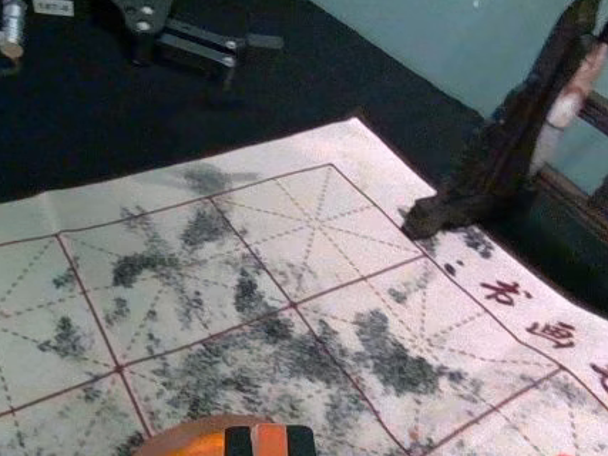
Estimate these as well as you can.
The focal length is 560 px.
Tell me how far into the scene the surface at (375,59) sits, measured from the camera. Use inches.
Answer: around 21.4 in
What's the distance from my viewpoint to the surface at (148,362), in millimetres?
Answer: around 257 mm
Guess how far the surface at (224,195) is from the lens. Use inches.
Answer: around 14.2 in
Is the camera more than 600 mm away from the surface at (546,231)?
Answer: no
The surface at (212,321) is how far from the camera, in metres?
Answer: around 0.284 m
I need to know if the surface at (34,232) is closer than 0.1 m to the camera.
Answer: no
